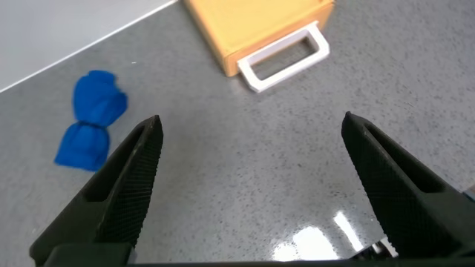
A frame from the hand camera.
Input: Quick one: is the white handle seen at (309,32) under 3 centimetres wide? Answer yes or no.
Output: no
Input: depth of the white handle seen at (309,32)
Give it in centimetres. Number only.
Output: 40.2
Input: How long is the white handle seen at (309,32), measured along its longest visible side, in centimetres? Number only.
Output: 14.8
